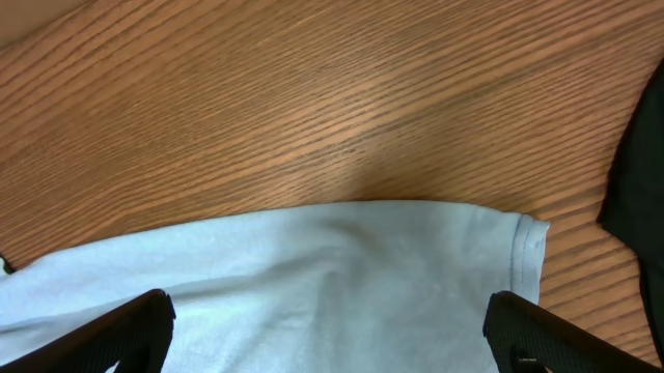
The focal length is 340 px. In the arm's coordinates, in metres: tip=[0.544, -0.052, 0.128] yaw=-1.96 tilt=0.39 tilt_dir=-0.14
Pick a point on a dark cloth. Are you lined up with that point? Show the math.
Dark cloth: at (642, 155)
Going straight down, the gripper lands at: (349, 227)
Offset right in the picture ≈ 0.170 m
Offset up in the picture ≈ 0.048 m
Picture right, in the arm's axes = (cos(yaw), sin(yaw)) = (cos(-1.96), sin(-1.96)) = (-0.379, -0.925)
Picture up, in the arm's axes = (-sin(yaw), cos(yaw)) = (0.925, -0.379)
Move = offset right · picture right + offset up · picture up = 0.170 · (-0.379, -0.925) + 0.048 · (0.925, -0.379) = (-0.020, -0.175) m
Goal = tip + move = (0.544, -0.052) + (-0.020, -0.175) = (0.524, -0.227) m
Length of the move = √((-0.020)² + (-0.175)²) = 0.176 m
Lined up (within 0.02 m)? 0.176 ≥ 0.02, so no
